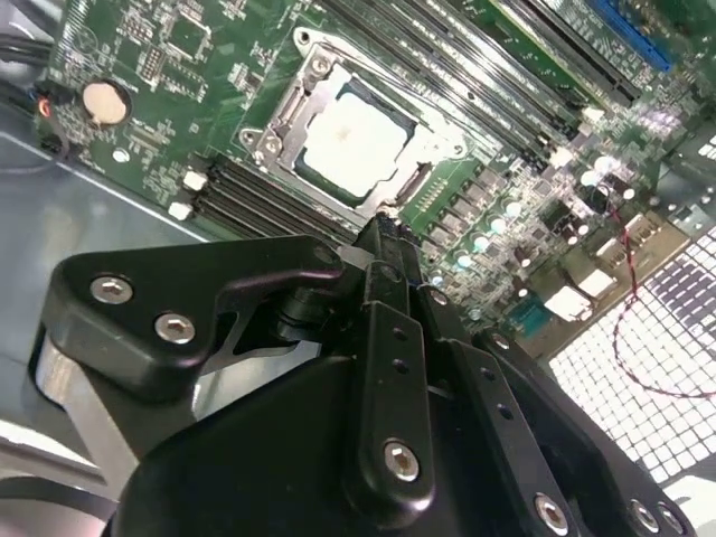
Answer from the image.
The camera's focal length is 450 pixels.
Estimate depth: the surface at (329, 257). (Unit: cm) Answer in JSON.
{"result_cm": 11.2}
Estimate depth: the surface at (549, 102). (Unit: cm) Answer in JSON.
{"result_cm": 21.7}
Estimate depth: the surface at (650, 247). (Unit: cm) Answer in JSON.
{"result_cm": 23.8}
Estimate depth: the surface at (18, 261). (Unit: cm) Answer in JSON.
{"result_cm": 17.5}
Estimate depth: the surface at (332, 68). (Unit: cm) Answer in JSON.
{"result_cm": 20.6}
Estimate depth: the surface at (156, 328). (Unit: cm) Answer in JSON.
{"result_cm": 6.7}
